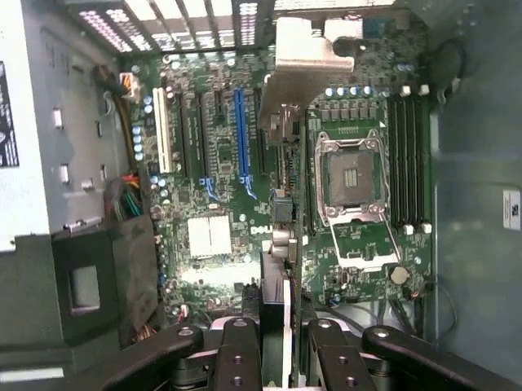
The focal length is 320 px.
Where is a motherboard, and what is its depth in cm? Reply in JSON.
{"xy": [225, 186], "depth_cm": 34.7}
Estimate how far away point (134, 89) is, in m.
0.318
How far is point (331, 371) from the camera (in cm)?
7.8
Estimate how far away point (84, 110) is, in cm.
25.9
